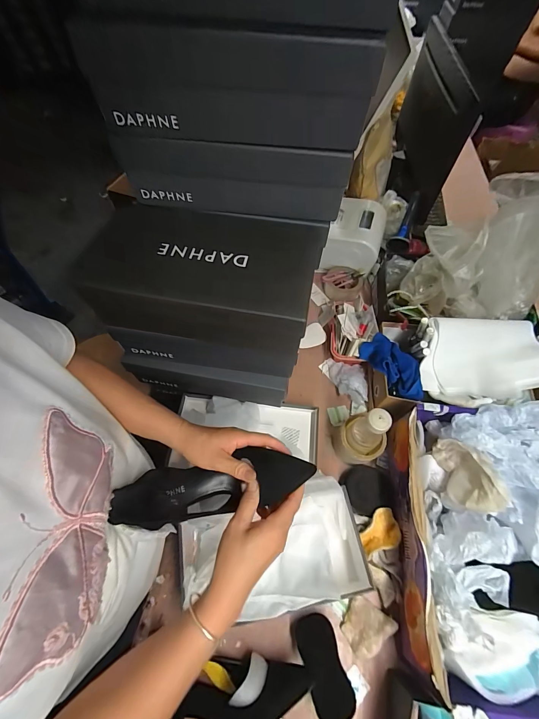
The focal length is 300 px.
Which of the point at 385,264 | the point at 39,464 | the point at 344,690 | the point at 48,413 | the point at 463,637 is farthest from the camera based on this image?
the point at 385,264

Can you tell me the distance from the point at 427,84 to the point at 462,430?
0.946m

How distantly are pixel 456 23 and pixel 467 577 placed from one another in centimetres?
184.6

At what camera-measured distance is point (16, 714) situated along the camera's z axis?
188 mm

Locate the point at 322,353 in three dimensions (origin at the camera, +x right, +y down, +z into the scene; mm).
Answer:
(134, -16, 764)

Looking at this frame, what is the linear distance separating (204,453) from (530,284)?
0.723m

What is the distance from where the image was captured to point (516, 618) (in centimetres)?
41.3

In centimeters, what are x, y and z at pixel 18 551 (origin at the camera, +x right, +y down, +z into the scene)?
(-17.4, 13.2, 21.0)

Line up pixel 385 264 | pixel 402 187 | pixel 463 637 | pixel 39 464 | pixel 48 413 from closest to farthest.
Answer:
1. pixel 39 464
2. pixel 48 413
3. pixel 463 637
4. pixel 385 264
5. pixel 402 187

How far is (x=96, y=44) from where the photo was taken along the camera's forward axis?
300mm

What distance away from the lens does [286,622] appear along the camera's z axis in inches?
20.74

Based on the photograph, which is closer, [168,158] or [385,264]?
[168,158]

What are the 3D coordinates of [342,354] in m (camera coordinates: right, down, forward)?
(0.170, -0.012, 0.708)

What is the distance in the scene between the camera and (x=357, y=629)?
50.4 centimetres

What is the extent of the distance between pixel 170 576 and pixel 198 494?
266mm

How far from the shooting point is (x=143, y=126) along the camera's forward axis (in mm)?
353

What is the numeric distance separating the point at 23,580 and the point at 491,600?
56.3cm

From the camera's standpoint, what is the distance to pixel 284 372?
0.521 m

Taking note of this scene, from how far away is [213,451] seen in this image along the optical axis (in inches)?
15.54

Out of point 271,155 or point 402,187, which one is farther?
point 402,187

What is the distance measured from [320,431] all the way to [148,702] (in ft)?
1.573

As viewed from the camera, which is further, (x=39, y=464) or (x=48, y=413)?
(x=48, y=413)

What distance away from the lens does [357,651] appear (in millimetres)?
493
